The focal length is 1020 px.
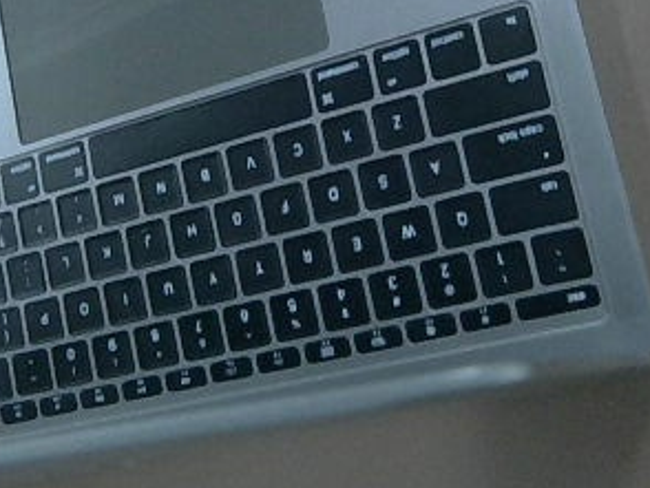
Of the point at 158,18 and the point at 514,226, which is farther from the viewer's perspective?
the point at 158,18

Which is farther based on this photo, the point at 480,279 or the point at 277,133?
the point at 277,133

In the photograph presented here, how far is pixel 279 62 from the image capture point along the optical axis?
0.362 metres

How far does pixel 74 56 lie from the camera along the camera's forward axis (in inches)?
15.54

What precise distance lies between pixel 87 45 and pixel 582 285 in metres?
0.207

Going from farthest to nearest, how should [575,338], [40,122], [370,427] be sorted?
[40,122] → [370,427] → [575,338]

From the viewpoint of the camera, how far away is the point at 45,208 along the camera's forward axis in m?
0.399

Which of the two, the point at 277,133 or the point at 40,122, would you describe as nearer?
the point at 277,133

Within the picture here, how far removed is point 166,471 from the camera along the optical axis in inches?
15.41

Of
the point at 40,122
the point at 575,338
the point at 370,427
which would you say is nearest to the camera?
the point at 575,338

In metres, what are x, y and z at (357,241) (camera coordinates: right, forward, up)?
(0.011, 0.352, 0.001)

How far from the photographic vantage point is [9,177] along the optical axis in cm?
40.6

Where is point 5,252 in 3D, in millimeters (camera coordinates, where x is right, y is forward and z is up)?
(-127, 407, -3)

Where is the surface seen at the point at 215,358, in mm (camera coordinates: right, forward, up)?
(-39, 374, -41)

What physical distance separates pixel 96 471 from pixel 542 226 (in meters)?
0.198

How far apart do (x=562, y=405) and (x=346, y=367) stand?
0.238 ft

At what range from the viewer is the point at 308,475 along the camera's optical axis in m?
0.370

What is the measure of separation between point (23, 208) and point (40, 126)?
0.033 m

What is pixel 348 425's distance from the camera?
36.4 centimetres

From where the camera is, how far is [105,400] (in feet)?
1.280

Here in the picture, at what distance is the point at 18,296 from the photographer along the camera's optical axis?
40.4 cm

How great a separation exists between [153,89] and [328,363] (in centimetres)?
12.1

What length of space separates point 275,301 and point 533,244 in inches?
3.67
